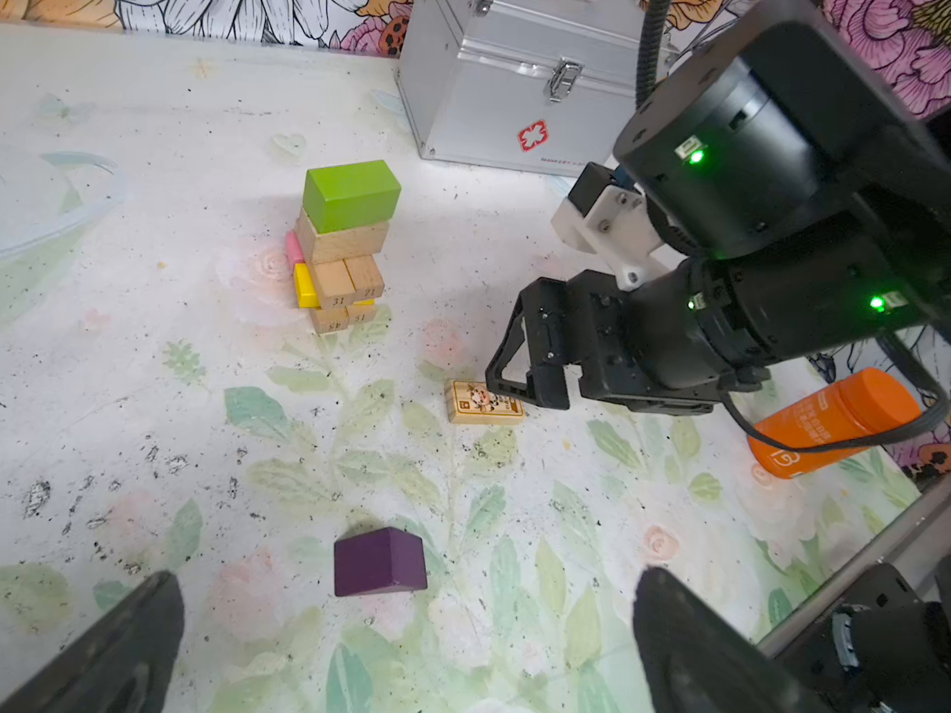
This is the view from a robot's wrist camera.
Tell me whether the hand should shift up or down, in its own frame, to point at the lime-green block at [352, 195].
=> Up.
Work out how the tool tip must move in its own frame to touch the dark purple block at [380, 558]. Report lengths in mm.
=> Left 16 mm, down 143 mm and forward 126 mm.
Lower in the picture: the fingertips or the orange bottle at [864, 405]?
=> The fingertips.
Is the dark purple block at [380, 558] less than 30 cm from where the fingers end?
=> Yes.
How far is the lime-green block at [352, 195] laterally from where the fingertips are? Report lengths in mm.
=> Left 36 mm.
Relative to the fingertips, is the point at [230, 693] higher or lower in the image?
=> Lower.
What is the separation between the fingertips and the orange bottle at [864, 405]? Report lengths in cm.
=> 44.1 cm.
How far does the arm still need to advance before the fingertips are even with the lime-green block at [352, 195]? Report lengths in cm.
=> 25.7 cm.
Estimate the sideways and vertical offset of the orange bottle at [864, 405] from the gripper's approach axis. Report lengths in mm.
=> Right 354 mm and down 121 mm.
